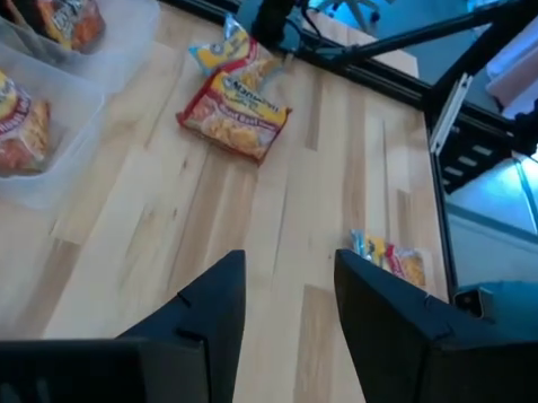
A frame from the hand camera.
> Teleop here, how wide is the packet seen at (231, 115) so I can set the jaws, in m? Answer in JSON.
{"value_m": 0.128}
